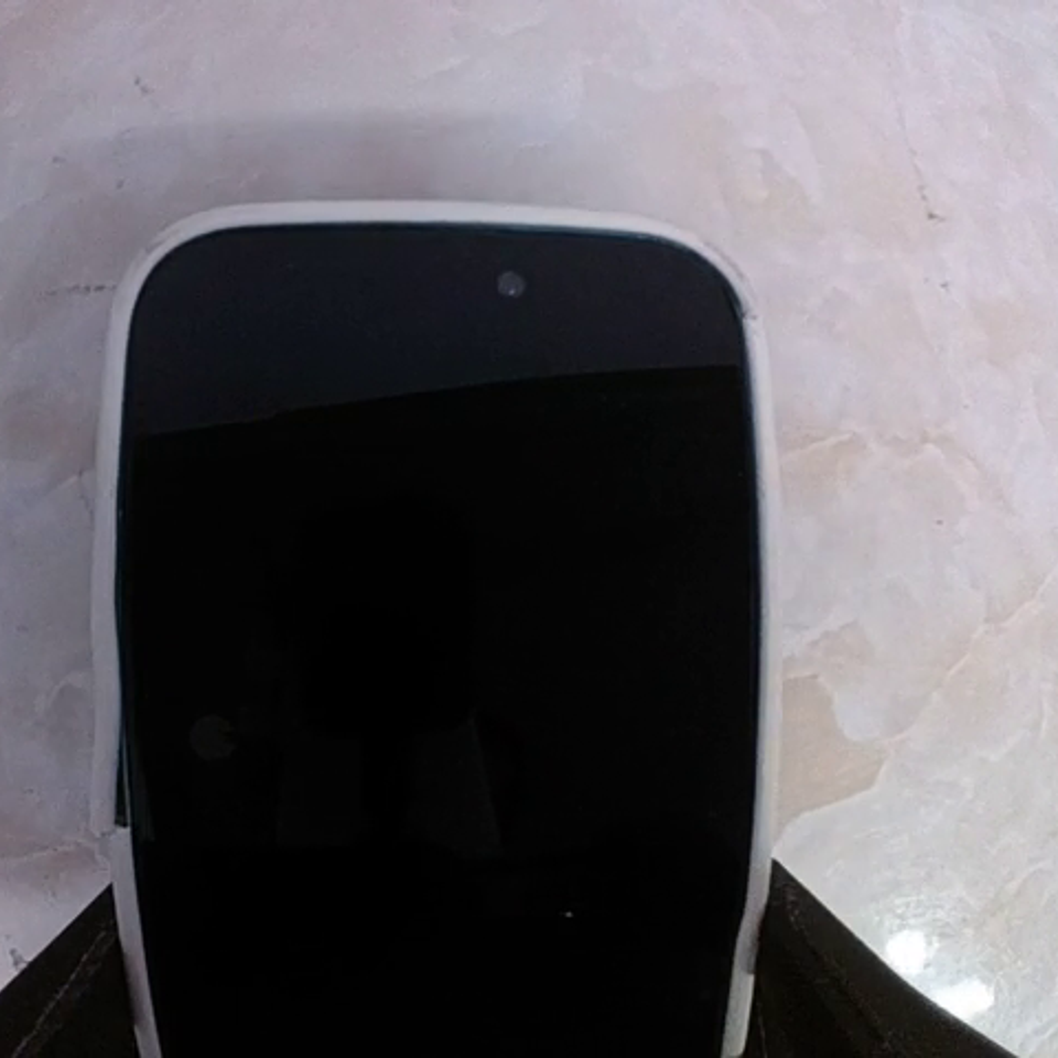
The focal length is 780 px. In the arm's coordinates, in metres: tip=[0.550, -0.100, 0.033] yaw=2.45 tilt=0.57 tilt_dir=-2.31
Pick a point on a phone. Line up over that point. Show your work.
Phone: at (433, 794)
Going straight down, the gripper lands at: (441, 915)
Error right in the picture ≈ -0.002 m
Error up in the picture ≈ 0.021 m
Picture right, in the arm's axes = (cos(yaw), sin(yaw)) = (cos(2.45), sin(2.45)) = (-0.770, 0.638)
Picture up, in the arm's axes = (-sin(yaw), cos(yaw)) = (-0.638, -0.770)
Move = error right · picture right + error up · picture up = -0.002 · (-0.770, 0.638) + 0.021 · (-0.638, -0.770) = (-0.012, -0.017) m
New position = tip + move = (0.550, -0.100) + (-0.012, -0.017) = (0.538, -0.117) m
Distance to move = √((-0.012)² + (-0.017)²) = 0.021 m
Lined up to begin with (within 0.02 m)? 0.021 ≥ 0.02, so no
